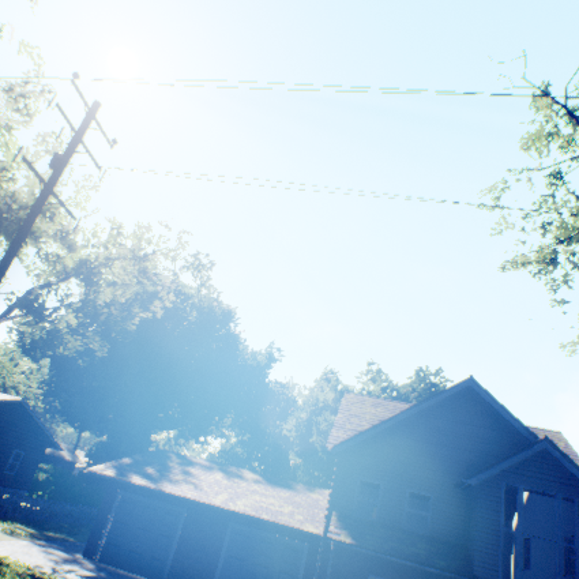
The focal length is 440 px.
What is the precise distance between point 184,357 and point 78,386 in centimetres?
1103

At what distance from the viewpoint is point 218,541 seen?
1724 cm

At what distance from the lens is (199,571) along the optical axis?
54.8 feet

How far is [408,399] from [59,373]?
42087 millimetres

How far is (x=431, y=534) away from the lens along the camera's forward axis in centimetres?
1658

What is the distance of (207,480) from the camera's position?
2004 cm

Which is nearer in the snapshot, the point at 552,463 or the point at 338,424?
the point at 552,463

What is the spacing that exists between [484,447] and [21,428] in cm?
2878

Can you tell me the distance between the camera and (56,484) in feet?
125

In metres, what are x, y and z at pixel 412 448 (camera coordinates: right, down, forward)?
(5.22, 7.00, 18.41)

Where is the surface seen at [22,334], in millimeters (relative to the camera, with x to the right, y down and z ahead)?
(-27537, 4905, 42939)

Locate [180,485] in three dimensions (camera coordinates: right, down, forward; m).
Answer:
(-4.92, 8.91, 18.40)

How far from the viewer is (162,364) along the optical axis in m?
46.7

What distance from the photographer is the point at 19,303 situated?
18447 mm

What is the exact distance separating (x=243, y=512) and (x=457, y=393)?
35.0ft

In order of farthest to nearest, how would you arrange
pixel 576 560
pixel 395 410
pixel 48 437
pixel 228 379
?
pixel 228 379, pixel 48 437, pixel 395 410, pixel 576 560

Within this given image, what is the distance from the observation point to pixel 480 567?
1492 cm

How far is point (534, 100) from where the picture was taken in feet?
48.9

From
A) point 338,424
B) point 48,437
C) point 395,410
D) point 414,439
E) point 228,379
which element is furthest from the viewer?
point 228,379

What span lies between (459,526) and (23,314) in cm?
2071

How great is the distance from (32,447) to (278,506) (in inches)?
841

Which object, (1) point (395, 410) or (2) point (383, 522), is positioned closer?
(2) point (383, 522)

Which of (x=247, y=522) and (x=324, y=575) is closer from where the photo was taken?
(x=324, y=575)
